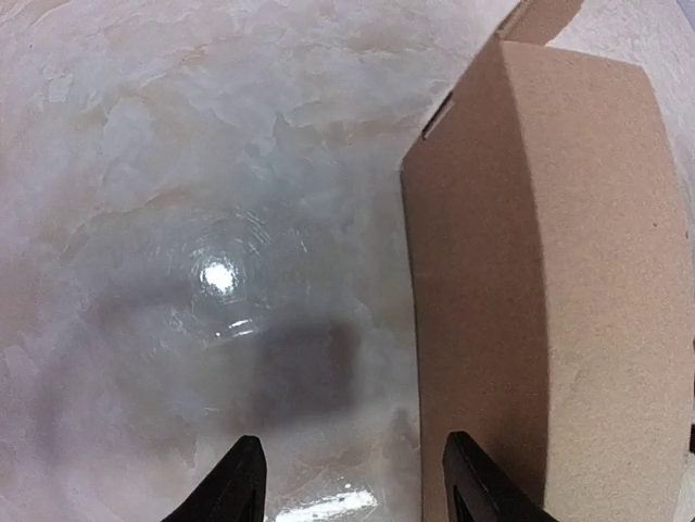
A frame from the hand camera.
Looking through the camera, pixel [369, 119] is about 0.173m away.
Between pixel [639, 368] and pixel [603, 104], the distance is 0.069m.
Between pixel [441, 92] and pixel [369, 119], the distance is 0.046m.
